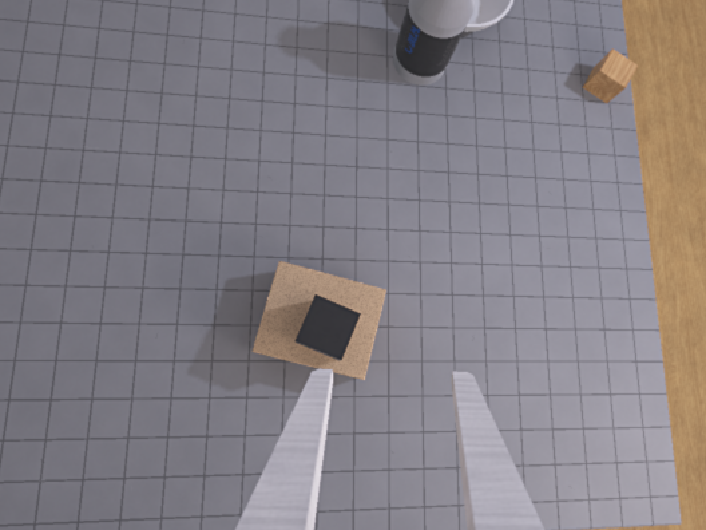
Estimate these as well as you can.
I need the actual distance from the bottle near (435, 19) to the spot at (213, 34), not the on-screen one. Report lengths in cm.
~22.1 centimeters

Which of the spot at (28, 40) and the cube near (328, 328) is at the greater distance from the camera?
The spot at (28, 40)

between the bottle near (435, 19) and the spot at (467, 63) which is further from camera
The spot at (467, 63)

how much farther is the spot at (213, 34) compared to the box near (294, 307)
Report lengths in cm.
~8.8 centimeters

